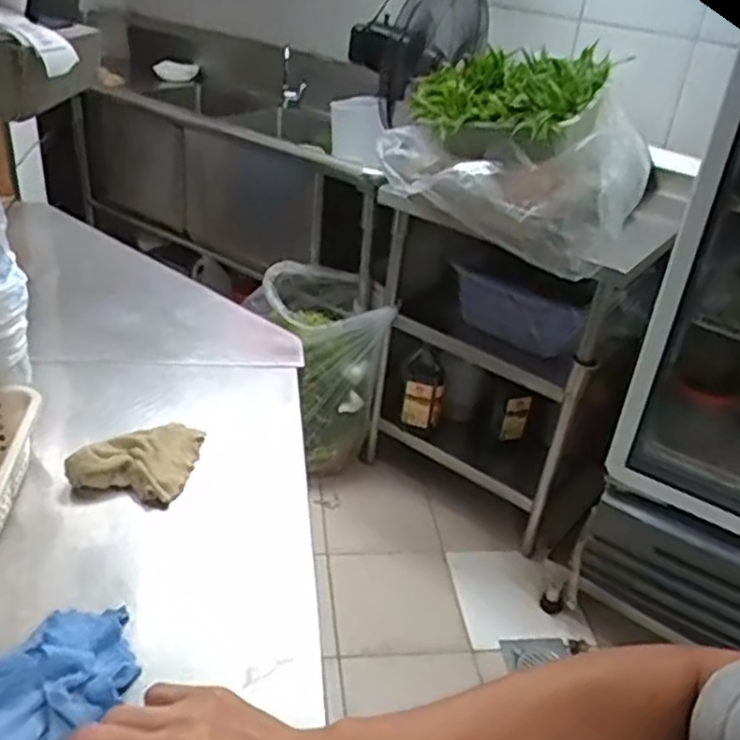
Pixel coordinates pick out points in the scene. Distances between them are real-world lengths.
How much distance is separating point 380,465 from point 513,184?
917mm

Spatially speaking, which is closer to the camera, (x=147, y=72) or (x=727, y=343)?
(x=727, y=343)

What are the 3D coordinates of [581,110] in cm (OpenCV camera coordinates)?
(39.1, -48.1, 136.4)

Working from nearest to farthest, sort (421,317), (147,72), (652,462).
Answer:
(652,462)
(421,317)
(147,72)

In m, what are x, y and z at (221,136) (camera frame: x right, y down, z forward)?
(-0.396, -0.623, 1.965)

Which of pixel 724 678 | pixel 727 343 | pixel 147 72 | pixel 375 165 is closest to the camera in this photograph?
pixel 724 678

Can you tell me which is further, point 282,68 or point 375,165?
point 282,68

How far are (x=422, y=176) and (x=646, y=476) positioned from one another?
721mm

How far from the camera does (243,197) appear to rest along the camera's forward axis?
203.6 cm

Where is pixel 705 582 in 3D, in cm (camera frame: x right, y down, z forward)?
(64.9, 41.0, 142.6)

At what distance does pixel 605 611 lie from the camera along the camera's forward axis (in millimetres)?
1594

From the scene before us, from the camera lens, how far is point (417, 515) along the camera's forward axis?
196.9 centimetres

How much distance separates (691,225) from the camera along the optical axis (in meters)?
1.294

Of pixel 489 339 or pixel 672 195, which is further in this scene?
pixel 489 339

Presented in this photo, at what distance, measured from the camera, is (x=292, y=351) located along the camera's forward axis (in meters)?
0.984

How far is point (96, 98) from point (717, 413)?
194.9cm

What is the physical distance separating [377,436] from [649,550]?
763 mm

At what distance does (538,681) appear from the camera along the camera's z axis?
1.172ft

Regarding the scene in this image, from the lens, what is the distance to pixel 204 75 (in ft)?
7.887

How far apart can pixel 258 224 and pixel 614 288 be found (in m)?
1.046

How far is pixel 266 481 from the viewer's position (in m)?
1.018

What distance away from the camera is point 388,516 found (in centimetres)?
198.3

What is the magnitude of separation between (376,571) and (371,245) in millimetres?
770
